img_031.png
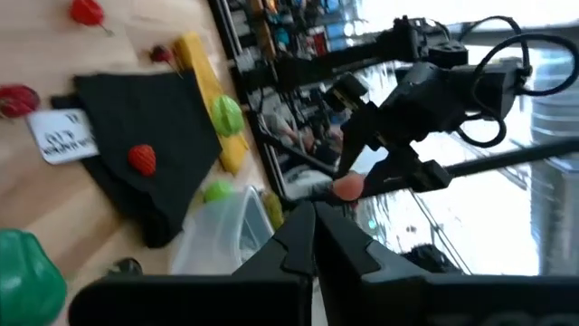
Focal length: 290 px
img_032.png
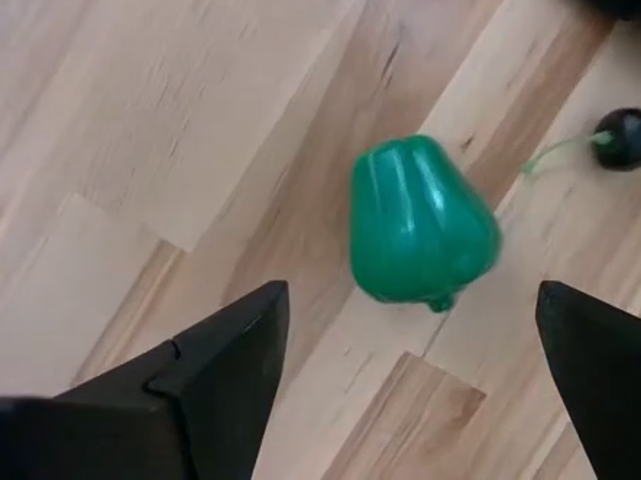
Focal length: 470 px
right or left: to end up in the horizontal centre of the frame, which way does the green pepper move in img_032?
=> Left.
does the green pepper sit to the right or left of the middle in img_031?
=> Left.
